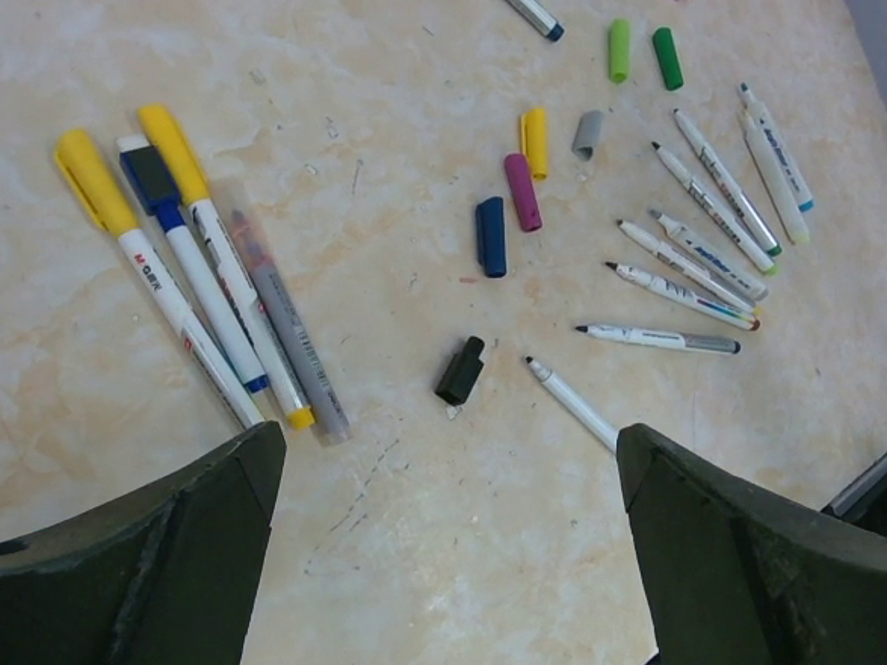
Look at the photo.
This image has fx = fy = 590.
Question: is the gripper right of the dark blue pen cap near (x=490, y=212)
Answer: nope

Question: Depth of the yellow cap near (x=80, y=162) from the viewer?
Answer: The depth is 21.5 centimeters.

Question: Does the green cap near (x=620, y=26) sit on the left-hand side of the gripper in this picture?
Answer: nope

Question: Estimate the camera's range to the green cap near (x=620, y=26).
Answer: 38.6 centimeters from the camera.

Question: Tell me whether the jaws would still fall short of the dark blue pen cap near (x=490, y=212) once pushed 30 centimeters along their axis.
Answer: nope

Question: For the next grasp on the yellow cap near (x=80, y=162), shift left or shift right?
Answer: Left.

